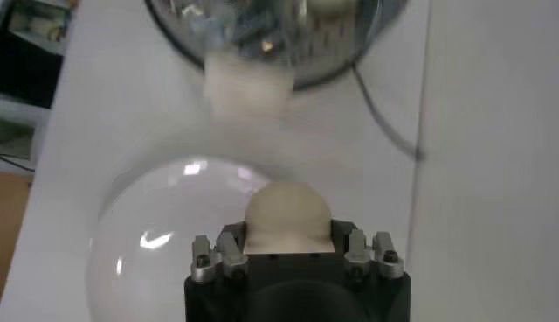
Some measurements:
1. depth of the surface at (369,73)
Use cm. Format: JSON
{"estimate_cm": 52.0}
2. Tell me how far into the scene the surface at (505,244) sits, measured from the camera. Use cm. Format: JSON
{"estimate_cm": 32.6}
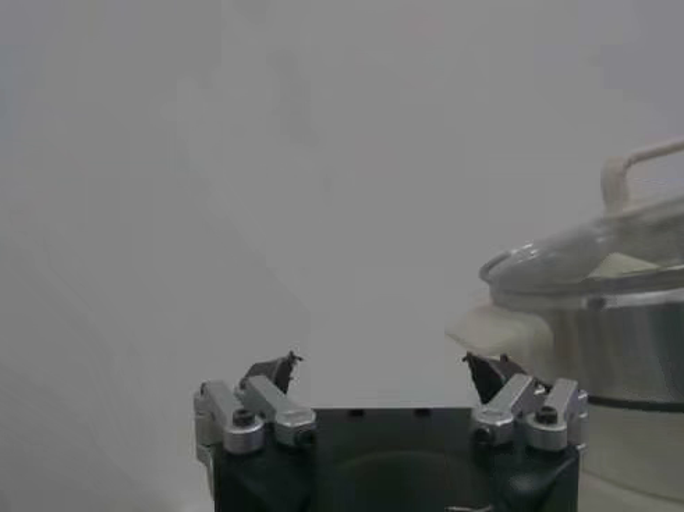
3. depth of the surface at (128,402)
Use cm. Format: JSON
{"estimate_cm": 59.2}
4. Tell me how far into the scene the surface at (280,269) sits, measured from the camera. Use cm. Format: JSON
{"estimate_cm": 59.5}
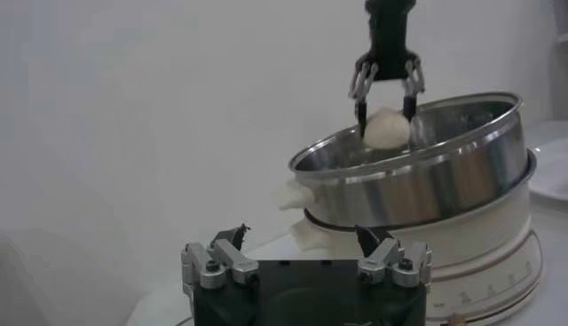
5. depth of the surface at (3,136)
Use cm. Format: JSON
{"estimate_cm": 56.4}
6. Tell me how far into the scene the surface at (106,18) sits, measured from the camera. Use cm. Format: JSON
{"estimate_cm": 56.1}
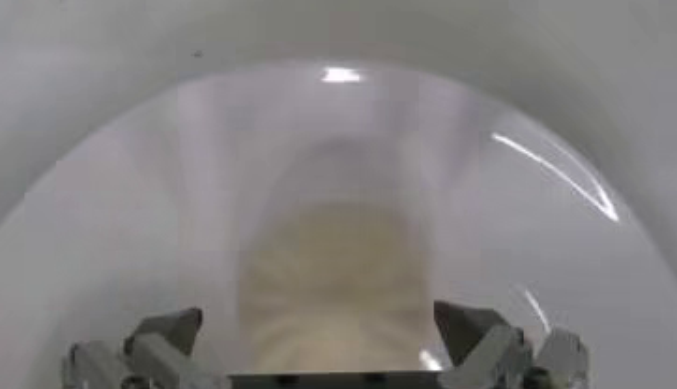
7. depth of the surface at (45,345)
Use cm. Format: JSON
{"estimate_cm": 23.9}
8. Tell me how far into the scene the surface at (569,159) sits, measured from the camera. Use cm. Format: JSON
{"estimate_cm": 27.1}
